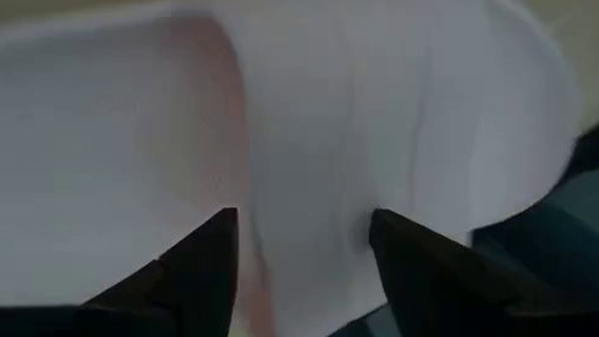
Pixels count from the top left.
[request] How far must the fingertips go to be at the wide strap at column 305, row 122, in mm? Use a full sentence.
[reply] The wide strap at column 305, row 122 sits 31 millimeters from the gripper's fingertips.
